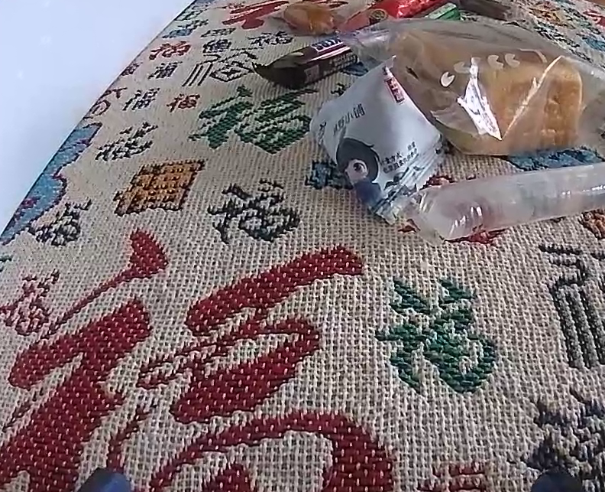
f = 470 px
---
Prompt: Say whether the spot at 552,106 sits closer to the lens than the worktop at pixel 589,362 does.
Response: no

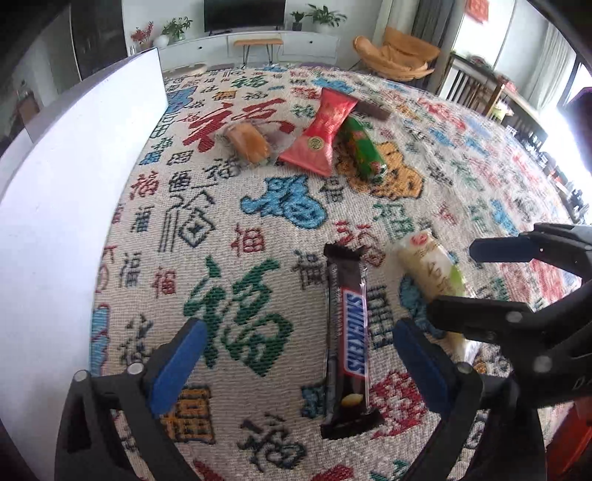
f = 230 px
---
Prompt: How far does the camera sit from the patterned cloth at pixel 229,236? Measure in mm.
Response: The depth is 148 mm.

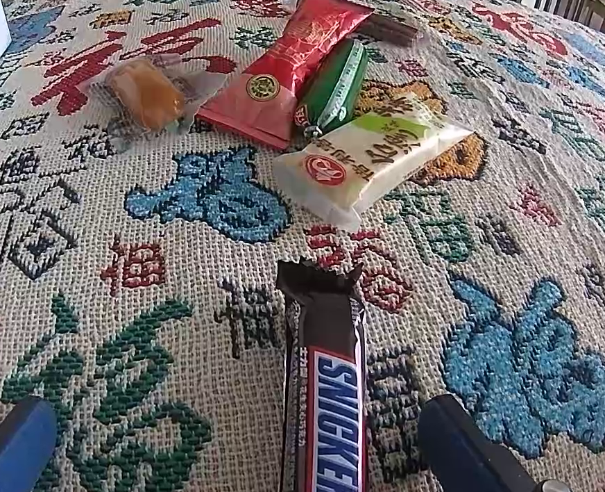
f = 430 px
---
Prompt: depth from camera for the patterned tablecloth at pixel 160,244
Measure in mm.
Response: Estimated at 144 mm.

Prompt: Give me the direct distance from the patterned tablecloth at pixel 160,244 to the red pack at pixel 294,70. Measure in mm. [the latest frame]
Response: I'd say 103 mm.

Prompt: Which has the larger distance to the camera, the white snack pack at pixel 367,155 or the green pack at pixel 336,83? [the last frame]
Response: The green pack, I'd say.

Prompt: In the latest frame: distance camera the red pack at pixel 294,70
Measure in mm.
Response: 187 mm, roughly.

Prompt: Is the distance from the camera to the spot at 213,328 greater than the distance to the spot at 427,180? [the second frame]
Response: no

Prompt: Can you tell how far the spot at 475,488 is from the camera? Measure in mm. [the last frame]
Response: 75 mm from the camera.

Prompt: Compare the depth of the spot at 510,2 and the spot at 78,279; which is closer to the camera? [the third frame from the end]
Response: The spot at 78,279 is closest.

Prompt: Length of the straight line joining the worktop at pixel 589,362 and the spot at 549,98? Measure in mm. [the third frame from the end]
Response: About 120 mm, straight-line.

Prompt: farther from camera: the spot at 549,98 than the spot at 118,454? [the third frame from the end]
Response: yes

